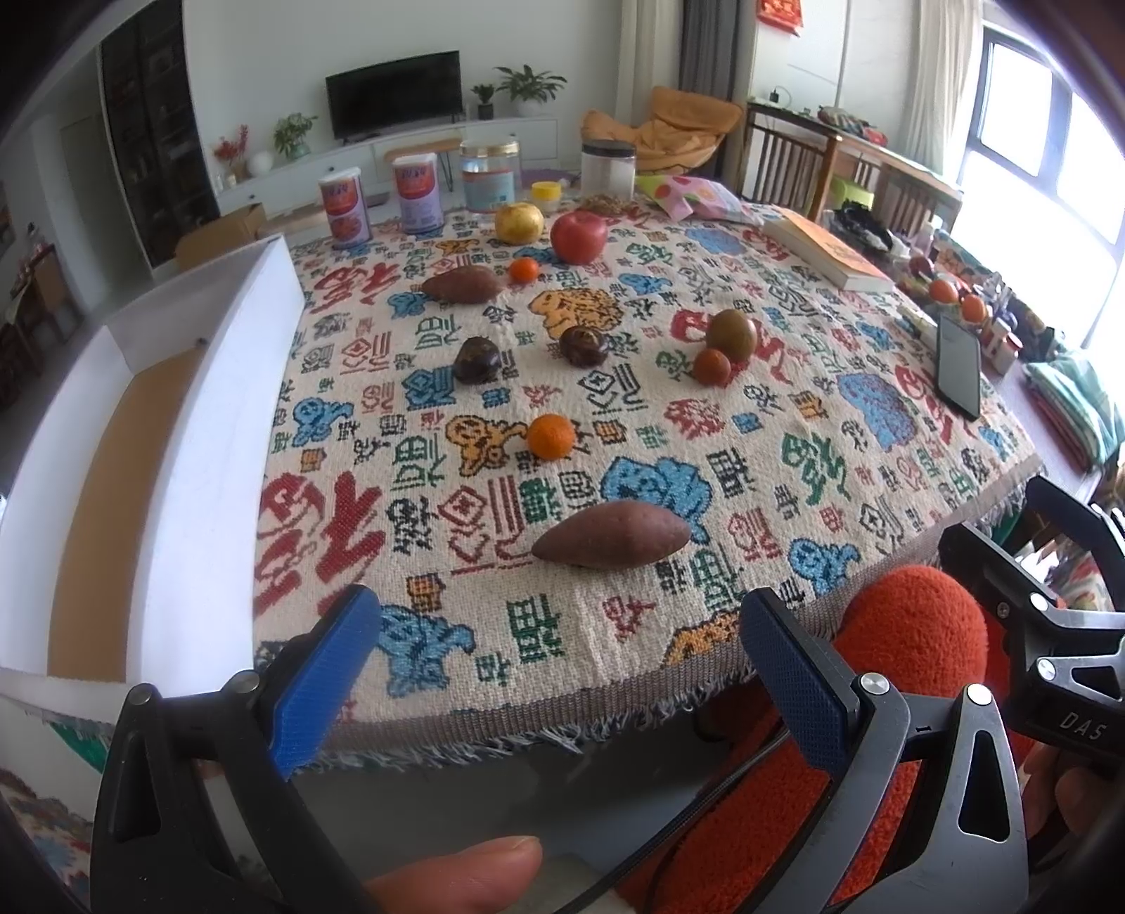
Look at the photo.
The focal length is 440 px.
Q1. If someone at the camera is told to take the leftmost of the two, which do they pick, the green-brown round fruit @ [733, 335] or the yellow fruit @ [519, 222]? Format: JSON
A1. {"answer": "the yellow fruit"}

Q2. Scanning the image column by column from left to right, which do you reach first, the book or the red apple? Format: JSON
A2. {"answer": "the red apple"}

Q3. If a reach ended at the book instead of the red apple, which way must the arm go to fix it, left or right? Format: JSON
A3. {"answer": "left"}

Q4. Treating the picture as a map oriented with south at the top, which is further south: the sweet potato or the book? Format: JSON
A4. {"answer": "the book"}

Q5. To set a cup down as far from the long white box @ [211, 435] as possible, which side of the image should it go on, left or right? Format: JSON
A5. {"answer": "right"}

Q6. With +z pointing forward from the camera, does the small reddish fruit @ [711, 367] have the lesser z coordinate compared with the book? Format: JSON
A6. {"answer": "yes"}

